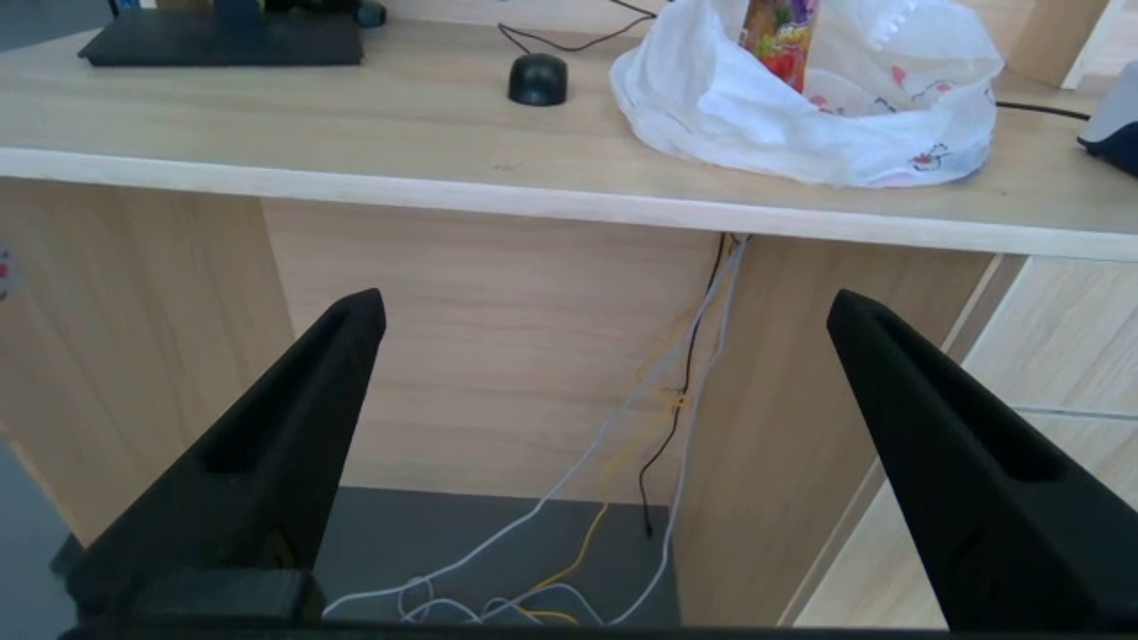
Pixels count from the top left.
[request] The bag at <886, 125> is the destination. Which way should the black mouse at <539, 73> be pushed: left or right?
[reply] Right
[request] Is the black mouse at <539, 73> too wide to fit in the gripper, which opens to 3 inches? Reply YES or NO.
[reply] NO
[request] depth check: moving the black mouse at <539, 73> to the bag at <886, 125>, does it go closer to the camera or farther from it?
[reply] Closer
